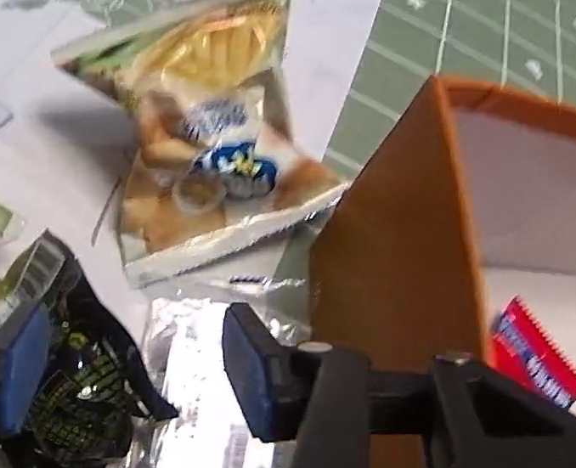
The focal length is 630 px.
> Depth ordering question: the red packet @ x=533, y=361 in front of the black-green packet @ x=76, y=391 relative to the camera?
no
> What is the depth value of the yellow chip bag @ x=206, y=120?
24.0 centimetres
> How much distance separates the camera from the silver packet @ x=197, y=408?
21.9 centimetres
